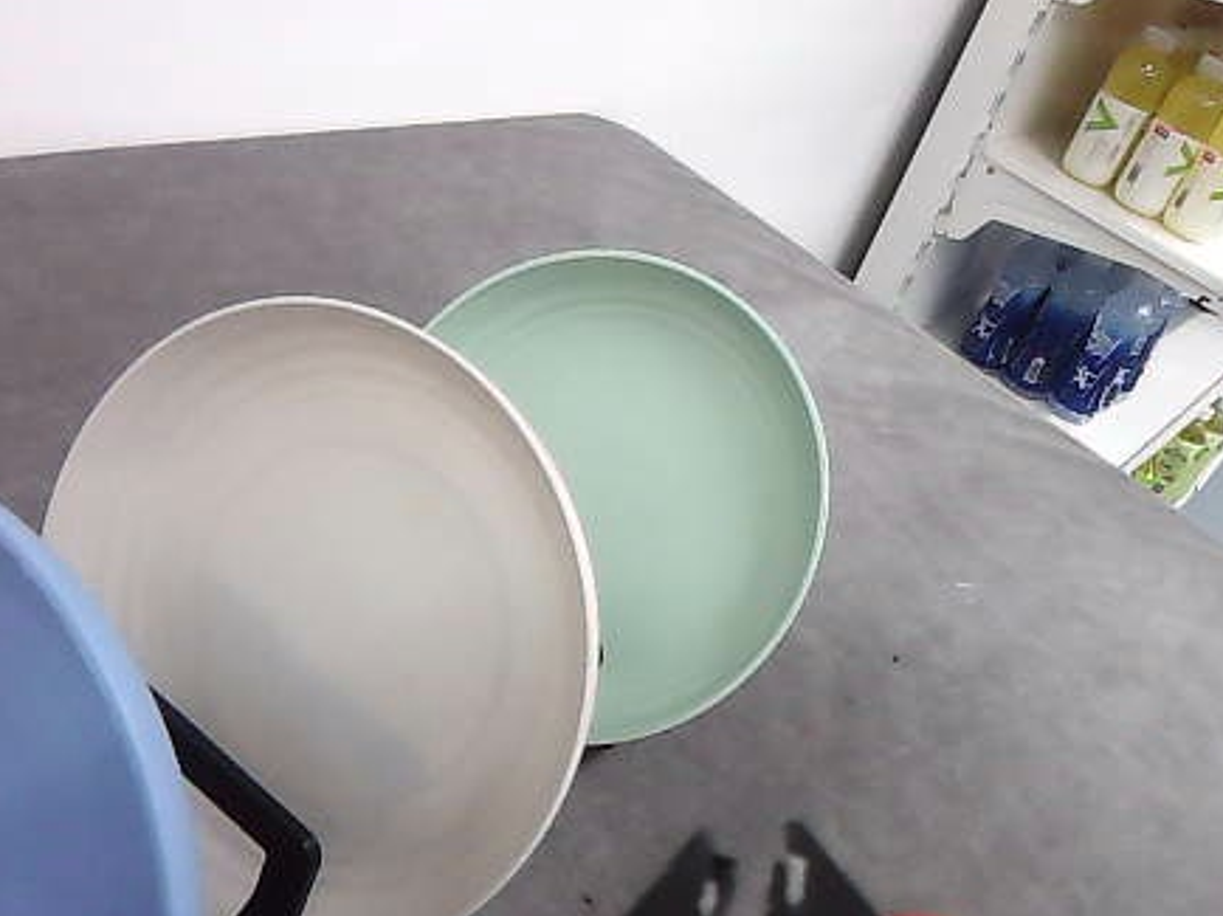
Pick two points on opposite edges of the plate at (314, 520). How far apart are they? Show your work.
Actual size ≈ 20.0 cm
Edge pixels: (198, 322), (512, 870)
Size in pixels = √((512 − 198)² + (870 − 322)²) = 632 px
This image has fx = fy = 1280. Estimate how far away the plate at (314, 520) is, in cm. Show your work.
Distance = focal length × actual size / size in pixels = 1280 × 20.0 / 632 = 40.5 cm
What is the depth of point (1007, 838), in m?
0.61
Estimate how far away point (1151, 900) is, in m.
0.62
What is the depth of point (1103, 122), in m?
1.62
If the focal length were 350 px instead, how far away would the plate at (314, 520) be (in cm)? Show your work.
Distance = focal length × actual size / size in pixels = 350 × 20.0 / 632 = 11.1 cm
